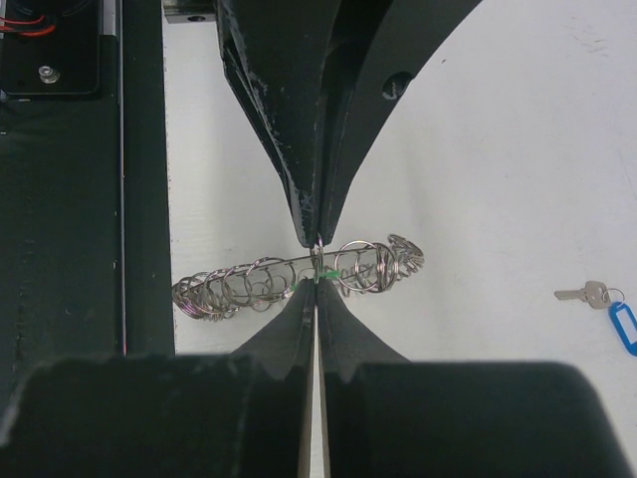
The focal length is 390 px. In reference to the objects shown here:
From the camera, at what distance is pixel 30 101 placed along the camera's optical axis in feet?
0.989

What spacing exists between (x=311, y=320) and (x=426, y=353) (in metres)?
0.227

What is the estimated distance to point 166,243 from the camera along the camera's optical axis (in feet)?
0.968

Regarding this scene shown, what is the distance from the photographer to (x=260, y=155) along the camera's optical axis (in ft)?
1.072

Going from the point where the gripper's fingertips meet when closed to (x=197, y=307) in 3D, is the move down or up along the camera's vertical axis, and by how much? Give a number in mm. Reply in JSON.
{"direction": "down", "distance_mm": 27}

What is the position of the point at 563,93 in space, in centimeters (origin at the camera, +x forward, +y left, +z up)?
(40.9, -26.0, 16.1)

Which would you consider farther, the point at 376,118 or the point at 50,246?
the point at 50,246

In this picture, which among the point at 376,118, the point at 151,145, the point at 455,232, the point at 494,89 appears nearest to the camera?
the point at 376,118

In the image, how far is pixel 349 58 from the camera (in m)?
0.090

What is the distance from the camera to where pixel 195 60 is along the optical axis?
0.342 metres

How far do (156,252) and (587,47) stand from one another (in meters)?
0.505

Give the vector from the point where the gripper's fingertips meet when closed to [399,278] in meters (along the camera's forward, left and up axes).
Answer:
(0.164, -0.066, -0.010)

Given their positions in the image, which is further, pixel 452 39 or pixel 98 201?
pixel 452 39

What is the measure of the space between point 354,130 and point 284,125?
0.021 m

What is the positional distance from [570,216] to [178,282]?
1.164 ft

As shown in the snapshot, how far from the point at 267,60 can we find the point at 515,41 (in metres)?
0.442

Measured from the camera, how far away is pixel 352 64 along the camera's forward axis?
3.60 inches

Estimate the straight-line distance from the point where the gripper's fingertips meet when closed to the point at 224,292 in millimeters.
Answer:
145

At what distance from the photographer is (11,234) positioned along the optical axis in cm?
27.2

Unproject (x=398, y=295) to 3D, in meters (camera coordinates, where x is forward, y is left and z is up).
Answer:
(0.313, -0.064, -0.041)

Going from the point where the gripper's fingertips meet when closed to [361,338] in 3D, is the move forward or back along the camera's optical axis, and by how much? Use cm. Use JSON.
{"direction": "back", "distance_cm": 5.9}

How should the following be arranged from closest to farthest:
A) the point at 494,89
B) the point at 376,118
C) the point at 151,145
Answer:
the point at 376,118, the point at 151,145, the point at 494,89

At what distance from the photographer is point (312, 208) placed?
0.137 meters

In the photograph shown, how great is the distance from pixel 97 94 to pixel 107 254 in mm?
136

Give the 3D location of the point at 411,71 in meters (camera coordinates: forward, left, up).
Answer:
(0.097, -0.023, 0.043)

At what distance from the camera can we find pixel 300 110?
0.100m

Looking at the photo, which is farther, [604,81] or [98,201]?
[604,81]
